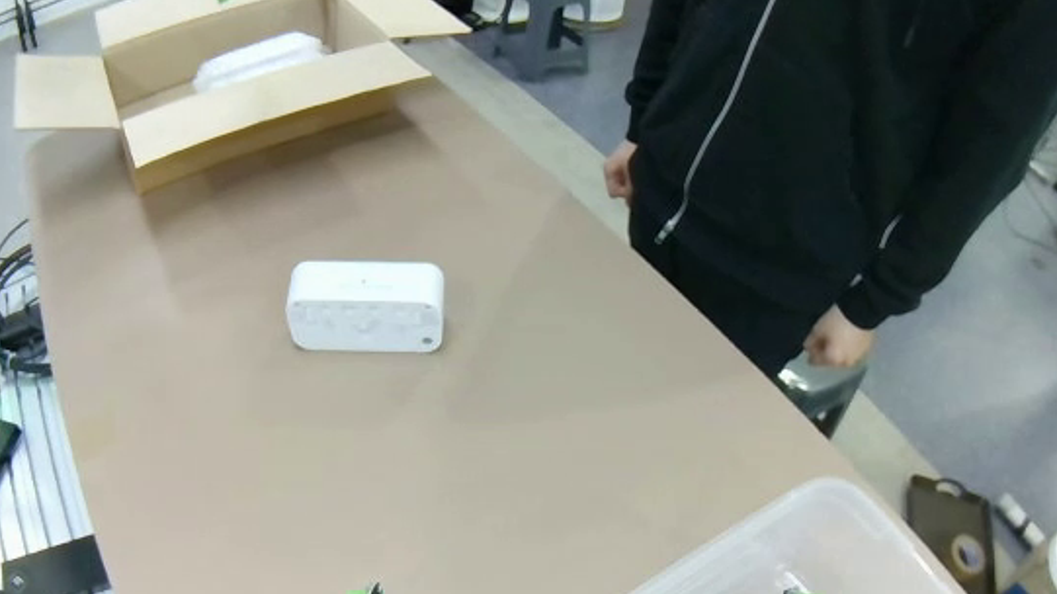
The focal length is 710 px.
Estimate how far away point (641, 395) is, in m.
0.636
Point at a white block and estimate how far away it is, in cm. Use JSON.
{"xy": [364, 307], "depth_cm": 58.1}
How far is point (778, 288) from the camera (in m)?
0.789
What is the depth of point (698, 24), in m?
0.713
